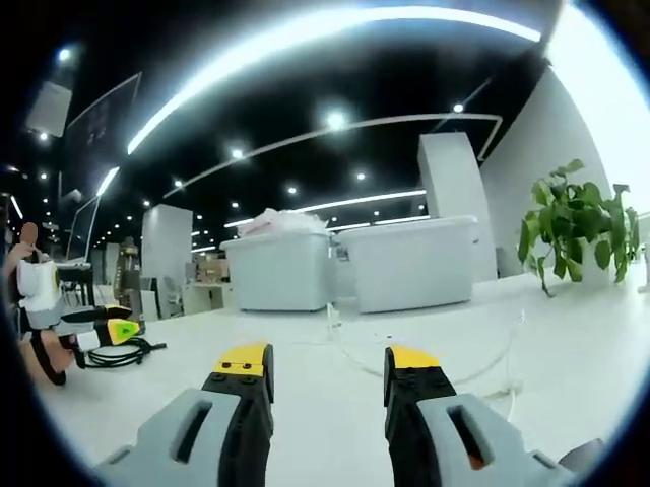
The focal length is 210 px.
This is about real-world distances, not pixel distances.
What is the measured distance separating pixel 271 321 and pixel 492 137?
155.43 inches

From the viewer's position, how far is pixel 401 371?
77 mm

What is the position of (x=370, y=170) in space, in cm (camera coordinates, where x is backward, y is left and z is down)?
(-409.0, -70.4, -147.4)

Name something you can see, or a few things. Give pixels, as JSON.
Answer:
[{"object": "potted plant", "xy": [574, 228]}, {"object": "white cable", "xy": [495, 393]}]

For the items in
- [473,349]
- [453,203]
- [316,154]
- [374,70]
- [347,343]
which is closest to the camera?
[473,349]

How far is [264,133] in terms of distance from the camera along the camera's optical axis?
2.793 metres

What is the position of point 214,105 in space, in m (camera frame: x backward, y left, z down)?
(-2.026, 1.562, -1.815)

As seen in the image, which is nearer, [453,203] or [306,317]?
[306,317]

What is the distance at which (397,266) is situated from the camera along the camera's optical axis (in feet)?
1.872

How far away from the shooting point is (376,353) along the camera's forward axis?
305mm

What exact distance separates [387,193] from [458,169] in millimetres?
2413

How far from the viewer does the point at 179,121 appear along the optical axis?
206.9 centimetres

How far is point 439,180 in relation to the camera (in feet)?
8.307

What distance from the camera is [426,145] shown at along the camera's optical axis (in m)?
2.631

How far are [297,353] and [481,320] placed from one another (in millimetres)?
370

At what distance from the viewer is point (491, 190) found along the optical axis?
314.7 cm

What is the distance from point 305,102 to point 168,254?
4164mm

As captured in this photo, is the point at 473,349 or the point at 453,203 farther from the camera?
the point at 453,203
